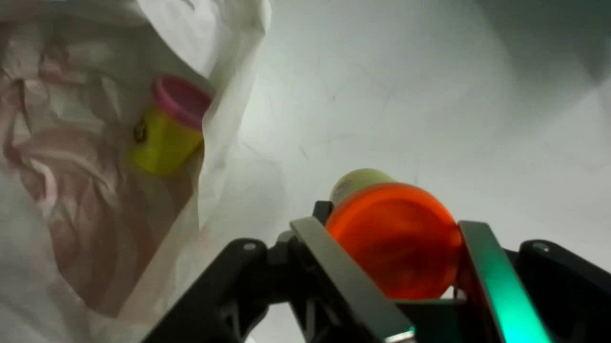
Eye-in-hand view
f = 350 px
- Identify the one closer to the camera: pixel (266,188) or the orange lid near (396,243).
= orange lid near (396,243)
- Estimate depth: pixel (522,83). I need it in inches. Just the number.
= 8.3
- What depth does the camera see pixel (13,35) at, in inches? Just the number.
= 11.4
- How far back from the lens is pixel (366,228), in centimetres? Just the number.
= 12.8
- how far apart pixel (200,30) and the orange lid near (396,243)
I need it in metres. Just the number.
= 0.148
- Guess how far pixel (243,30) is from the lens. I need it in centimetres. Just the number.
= 18.2
